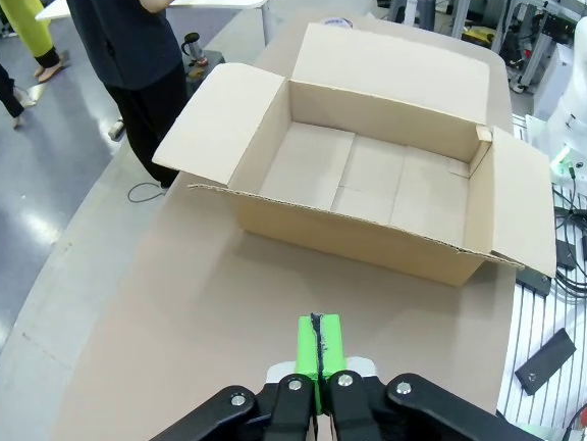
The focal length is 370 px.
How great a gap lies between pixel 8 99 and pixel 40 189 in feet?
2.932

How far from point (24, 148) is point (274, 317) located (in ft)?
7.922

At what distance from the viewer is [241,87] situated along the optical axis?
22.48 inches

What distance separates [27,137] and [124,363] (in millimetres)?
2402

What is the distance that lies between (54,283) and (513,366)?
1807 mm

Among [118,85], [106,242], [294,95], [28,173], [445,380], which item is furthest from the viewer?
[28,173]

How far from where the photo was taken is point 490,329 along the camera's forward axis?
1.546 ft

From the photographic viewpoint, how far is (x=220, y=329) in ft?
1.611

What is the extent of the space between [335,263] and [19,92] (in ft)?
9.164

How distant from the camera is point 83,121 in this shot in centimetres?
206.4

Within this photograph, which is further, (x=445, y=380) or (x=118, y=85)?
(x=118, y=85)

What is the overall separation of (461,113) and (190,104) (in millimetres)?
442

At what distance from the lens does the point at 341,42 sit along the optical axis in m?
0.599

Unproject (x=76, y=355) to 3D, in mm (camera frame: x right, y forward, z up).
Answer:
(-922, 1302, -565)

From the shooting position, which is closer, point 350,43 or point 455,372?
point 455,372

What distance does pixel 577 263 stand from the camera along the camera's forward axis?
0.652m

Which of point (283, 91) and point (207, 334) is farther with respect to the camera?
point (283, 91)

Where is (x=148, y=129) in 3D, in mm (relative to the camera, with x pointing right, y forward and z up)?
(-554, 1308, 352)

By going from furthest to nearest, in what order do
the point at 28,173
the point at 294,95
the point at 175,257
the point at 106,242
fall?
1. the point at 28,173
2. the point at 106,242
3. the point at 294,95
4. the point at 175,257

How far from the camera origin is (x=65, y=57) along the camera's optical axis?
2525mm

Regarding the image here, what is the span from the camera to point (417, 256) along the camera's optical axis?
0.471 meters

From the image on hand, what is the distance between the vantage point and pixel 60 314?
1.401m

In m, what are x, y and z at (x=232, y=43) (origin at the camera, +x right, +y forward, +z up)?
(-0.427, 2.383, 1.254)
